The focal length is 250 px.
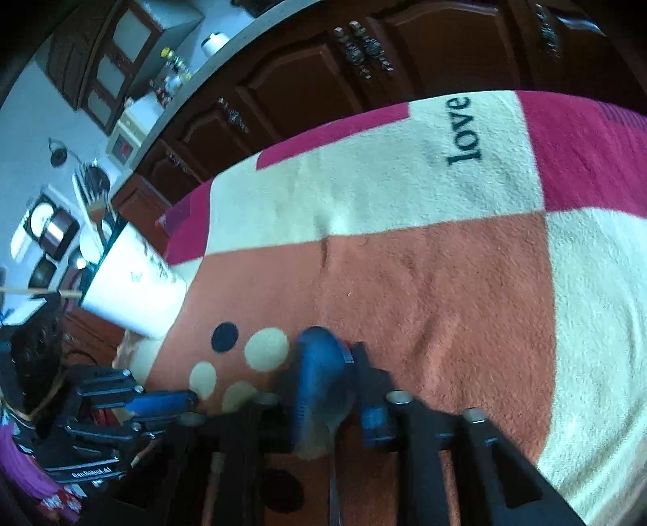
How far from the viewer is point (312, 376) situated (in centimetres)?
9.8

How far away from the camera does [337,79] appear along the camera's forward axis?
42.4cm

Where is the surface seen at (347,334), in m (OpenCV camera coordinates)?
(0.012, 0.026, 0.138)

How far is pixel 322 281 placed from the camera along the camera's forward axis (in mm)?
167

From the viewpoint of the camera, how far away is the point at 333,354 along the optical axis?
119mm

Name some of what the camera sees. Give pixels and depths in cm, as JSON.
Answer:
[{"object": "white cup", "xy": [134, 294], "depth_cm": 20.8}, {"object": "spoon", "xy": [332, 410], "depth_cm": 11.3}]

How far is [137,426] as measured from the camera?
110 millimetres

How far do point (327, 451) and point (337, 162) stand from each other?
197 millimetres

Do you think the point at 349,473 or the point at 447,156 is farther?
the point at 447,156

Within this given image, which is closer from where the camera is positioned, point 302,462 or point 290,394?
point 290,394

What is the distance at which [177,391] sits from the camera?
15.5cm

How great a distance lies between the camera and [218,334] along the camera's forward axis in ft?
0.65

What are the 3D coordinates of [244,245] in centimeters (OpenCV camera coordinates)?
(-8.4, -4.3, 24.5)

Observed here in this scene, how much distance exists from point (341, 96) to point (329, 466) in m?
0.65

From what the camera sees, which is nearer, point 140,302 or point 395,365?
point 395,365

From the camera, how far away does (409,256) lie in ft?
0.47

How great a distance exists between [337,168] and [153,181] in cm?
125.1

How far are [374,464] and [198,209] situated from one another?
1.140 ft
